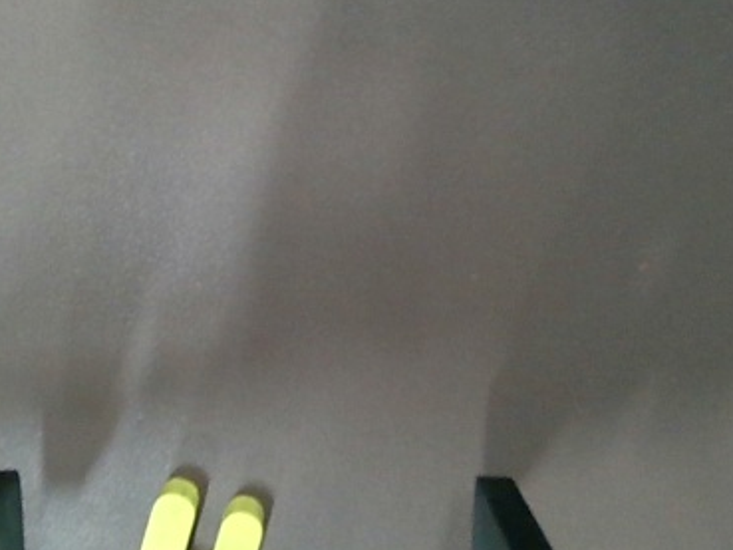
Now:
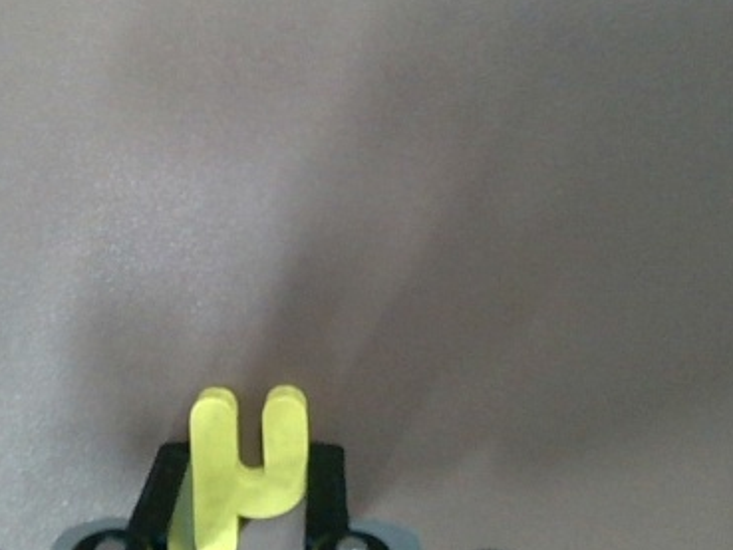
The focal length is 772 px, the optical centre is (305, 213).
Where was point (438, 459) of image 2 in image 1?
[379, 539]
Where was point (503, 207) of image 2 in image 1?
[417, 299]
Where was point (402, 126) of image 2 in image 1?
[312, 231]
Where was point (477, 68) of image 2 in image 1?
[379, 169]
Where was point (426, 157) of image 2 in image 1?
[338, 259]
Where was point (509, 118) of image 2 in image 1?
[414, 214]
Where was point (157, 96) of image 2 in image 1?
[74, 225]
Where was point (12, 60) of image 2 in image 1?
out of view
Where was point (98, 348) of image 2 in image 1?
[45, 468]
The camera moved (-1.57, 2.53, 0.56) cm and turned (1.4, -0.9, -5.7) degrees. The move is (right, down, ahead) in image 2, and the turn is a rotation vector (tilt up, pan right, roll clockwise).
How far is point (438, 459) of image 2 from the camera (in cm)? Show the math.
Same point in image 1: (379, 539)
Lens distortion: small
With the camera's turn undone = (379, 539) rotated by (-1.4, 0.9, 5.7) degrees = (358, 568)
Parallax in y = 568 - 459 = 109 px
Pixels from centre = 568 - 213 = 355 px
Depth = (focal length * move down - pixels from centre * move ahead) / parallax = (772 * 2.53 - 355 * 0.56) / 109 = (1953.16 - 198.8) / 109 = 1754.36 / 109 = 16.1 cm
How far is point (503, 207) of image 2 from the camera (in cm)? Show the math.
Same point in image 1: (417, 299)
Lens distortion: small
With the camera's turn undone = (417, 299) rotated by (-1.4, 0.9, 5.7) degrees = (420, 330)
Parallax in y = 330 - 207 = 123 px
Pixels from centre = 330 - 213 = 117 px
Depth = (focal length * move down - pixels from centre * move ahead) / parallax = (772 * 2.53 - 117 * 0.56) / 123 = (1953.16 - 65.52) / 123 = 1887.64 / 123 = 15.3 cm
